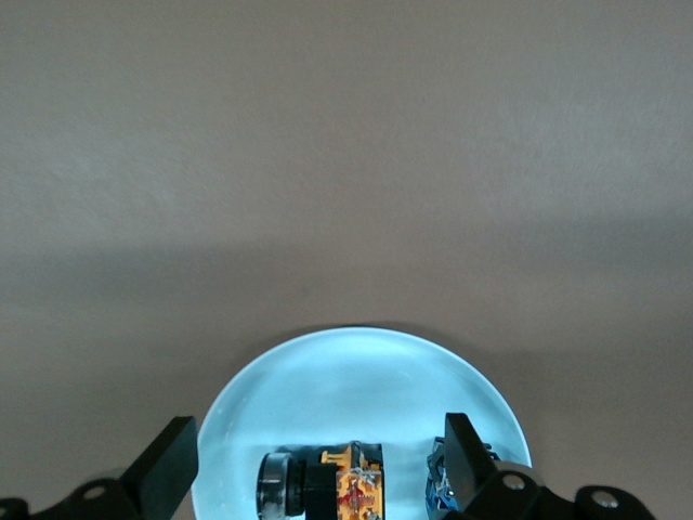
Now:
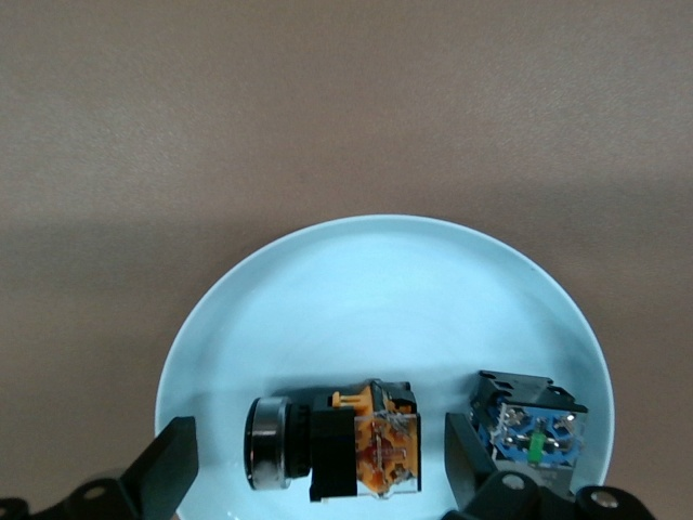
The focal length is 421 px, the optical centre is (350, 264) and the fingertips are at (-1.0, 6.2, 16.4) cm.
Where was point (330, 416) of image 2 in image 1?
[319, 470]
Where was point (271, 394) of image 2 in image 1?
[277, 450]
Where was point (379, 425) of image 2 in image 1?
[354, 478]
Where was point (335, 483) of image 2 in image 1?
out of view
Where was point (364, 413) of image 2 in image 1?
[344, 469]
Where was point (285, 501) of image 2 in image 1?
out of view
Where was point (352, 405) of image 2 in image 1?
[336, 462]
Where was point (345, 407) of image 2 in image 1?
[331, 464]
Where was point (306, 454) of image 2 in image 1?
[301, 498]
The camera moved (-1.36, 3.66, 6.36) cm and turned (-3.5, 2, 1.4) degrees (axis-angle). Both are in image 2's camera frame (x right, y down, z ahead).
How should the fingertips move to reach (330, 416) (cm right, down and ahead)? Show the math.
Match in image 1: (319, 470)
Lens distortion: small, but the point shifts too little to triangulate reliably
Depth ~ 16.1 cm
Right of the camera = (x - centre x) * depth / focal length = (330 - 350) * 16.1 / 421 = -0.8 cm
Down from the camera = (y - centre y) * depth / focal length = (416 - 264) * 16.1 / 421 = 5.8 cm
From the fingertips = (right, down, depth) - fingertips = (-0.8, 5.8, 16.1) - (-1.0, 6.2, 16.4) = (0.2, -0.4, -0.3) cm
If I closed now, would that point be between the fingertips? yes
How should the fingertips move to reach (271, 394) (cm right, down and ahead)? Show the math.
Match in image 1: (277, 450)
Lens distortion: small
Without the rotation = (277, 450) rotated by (3.5, -2, -1.4) degrees = (268, 423)
Disparity in y = 423 - 394 = 29 px
Pixels from centre = 423 - 264 = 159 px
Depth = (focal length * move down - pixels from centre * move ahead) / disparity = (421 * 3.66 - 159 * 6.36) / 29 = (1540.86 - 1011.24) / 29 = 529.62 / 29 = 18.3 cm
Right of the camera = (x - centre x) * depth / focal length = (271 - 350) * 18.3 / 421 = -3.4 cm
Down from the camera = (y - centre y) * depth / focal length = (394 - 264) * 18.3 / 421 = 5.7 cm
From the fingertips = (right, down, depth) - fingertips = (-3.4, 5.7, 18.3) - (-1.0, 6.2, 16.4) = (-2.4, -0.5, 1.9) cm
If I closed now, would that point be between the fingertips? no
